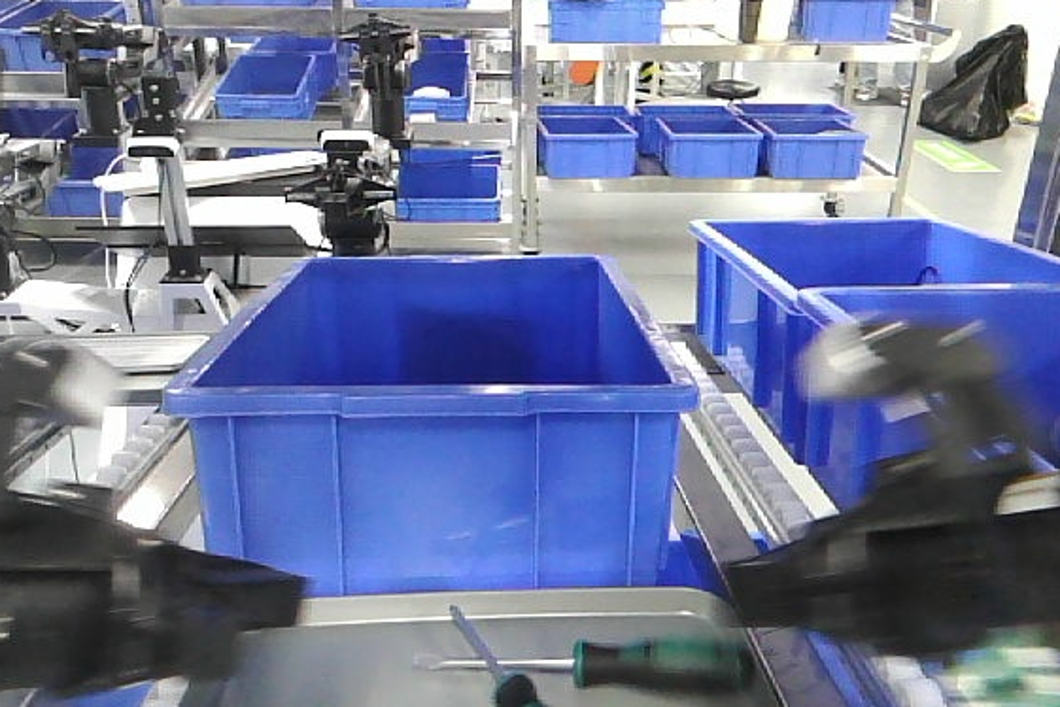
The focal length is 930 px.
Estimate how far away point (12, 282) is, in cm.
150.3
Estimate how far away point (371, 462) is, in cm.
63.4
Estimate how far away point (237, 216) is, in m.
1.831
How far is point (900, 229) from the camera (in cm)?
131.5
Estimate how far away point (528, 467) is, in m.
0.641
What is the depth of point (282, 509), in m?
0.639
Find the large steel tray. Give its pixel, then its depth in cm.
(356, 673), 59.4 cm
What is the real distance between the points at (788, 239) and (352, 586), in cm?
86.6
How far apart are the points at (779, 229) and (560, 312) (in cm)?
40.5
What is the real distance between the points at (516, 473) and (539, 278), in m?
0.447
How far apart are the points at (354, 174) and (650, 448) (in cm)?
84.8
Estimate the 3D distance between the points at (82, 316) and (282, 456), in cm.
115.9
